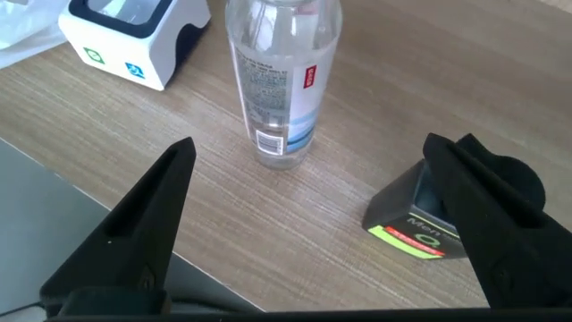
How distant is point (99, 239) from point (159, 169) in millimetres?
29

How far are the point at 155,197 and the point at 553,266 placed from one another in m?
0.10

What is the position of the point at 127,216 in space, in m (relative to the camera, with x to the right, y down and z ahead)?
(-0.042, 0.016, 0.079)

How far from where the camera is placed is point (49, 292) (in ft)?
0.20

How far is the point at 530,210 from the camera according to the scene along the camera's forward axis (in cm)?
7.6

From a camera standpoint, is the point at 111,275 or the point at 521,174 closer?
the point at 111,275

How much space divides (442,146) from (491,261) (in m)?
0.04

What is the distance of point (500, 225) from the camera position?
7.5 centimetres

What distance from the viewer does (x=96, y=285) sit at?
0.06m

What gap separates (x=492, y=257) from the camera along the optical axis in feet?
0.25

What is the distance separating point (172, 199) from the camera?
0.304ft

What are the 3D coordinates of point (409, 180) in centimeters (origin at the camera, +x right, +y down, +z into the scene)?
(8.1, 1.4, 18.2)

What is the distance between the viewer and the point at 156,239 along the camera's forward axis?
8.1 cm

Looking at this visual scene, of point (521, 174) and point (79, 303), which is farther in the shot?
point (521, 174)

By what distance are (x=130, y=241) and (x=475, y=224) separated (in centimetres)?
9.6

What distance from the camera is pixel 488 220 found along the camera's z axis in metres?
0.08

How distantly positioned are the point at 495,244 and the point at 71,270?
0.346 feet

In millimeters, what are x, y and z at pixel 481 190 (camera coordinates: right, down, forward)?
(59, 10, 84)

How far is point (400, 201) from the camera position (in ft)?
0.60
